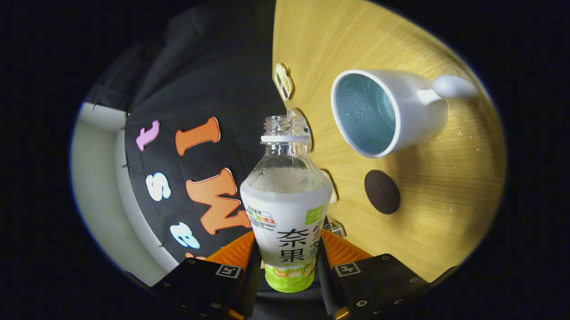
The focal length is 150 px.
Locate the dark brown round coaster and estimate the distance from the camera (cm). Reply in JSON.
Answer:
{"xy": [381, 191], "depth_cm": 23.0}

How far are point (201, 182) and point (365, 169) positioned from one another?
73.6cm

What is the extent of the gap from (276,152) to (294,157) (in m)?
0.012

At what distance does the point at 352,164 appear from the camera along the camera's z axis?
300mm

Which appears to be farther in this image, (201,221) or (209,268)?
(201,221)

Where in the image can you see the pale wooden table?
[449, 202]

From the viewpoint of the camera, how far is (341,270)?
58 millimetres

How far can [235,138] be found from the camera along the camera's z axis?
0.706 meters

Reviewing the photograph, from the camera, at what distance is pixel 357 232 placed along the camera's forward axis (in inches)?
16.27

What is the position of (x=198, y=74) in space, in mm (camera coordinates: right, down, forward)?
(-597, -689, 735)

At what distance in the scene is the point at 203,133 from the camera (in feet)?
2.329

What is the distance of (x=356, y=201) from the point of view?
0.345m

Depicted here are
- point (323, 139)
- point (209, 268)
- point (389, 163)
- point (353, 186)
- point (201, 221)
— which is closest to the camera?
point (209, 268)

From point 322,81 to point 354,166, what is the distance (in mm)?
225

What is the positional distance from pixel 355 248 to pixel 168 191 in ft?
3.247

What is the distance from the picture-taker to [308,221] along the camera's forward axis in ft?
0.269

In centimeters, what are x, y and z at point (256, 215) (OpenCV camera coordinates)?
(-1.7, 3.8, 8.3)

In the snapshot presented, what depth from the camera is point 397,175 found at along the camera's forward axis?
0.182 meters

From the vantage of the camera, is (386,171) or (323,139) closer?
(386,171)
